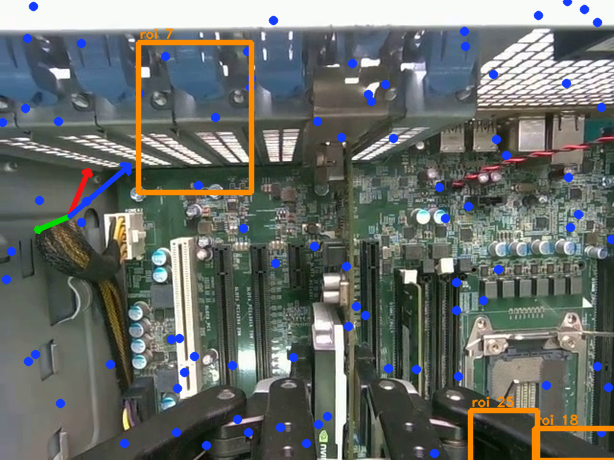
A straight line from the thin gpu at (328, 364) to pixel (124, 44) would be 4.4 inches long.
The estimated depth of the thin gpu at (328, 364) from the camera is 5.1 inches.
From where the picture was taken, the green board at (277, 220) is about 8.4 inches away.
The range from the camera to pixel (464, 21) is 2.4 inches.
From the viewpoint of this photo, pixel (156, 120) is 4.0 inches away.
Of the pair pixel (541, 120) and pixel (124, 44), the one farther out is pixel (541, 120).
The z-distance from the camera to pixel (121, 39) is 3.4 inches.
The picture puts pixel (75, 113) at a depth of 3.9 inches.
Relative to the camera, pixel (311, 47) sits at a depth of 3.9 inches.
